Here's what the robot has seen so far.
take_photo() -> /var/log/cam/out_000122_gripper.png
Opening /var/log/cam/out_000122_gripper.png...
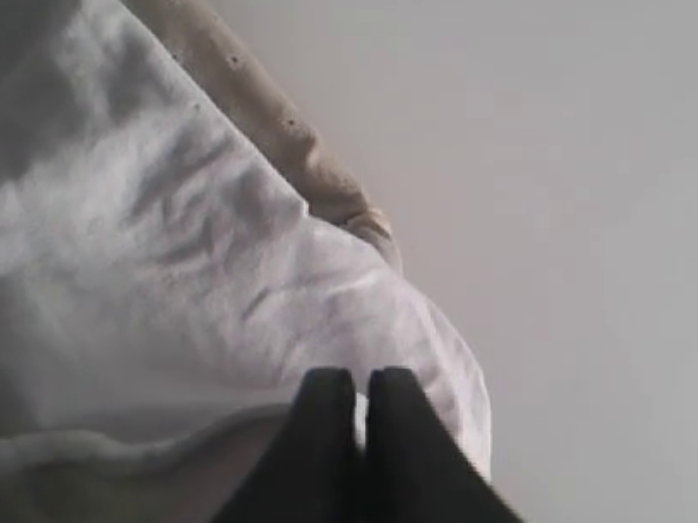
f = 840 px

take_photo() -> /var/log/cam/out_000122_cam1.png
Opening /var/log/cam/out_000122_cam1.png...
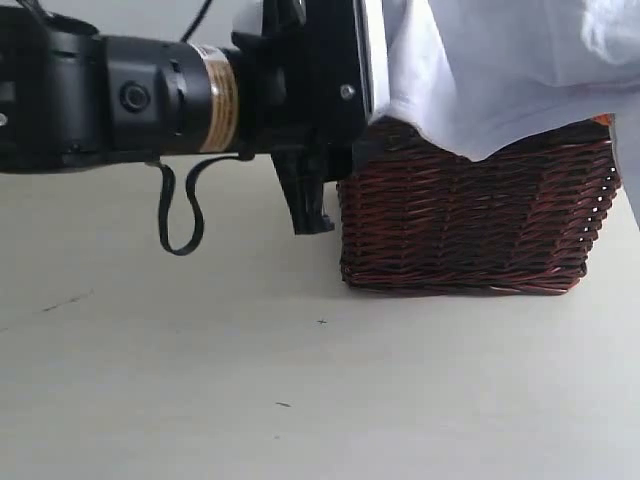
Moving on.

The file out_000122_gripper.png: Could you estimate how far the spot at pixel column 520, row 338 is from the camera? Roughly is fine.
roughly 52 centimeters
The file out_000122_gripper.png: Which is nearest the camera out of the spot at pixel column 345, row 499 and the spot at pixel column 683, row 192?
the spot at pixel column 345, row 499
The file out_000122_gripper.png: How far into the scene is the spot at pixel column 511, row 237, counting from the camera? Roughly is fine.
roughly 50 centimeters
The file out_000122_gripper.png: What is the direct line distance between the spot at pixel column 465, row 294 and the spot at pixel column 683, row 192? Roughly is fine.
roughly 14 centimeters
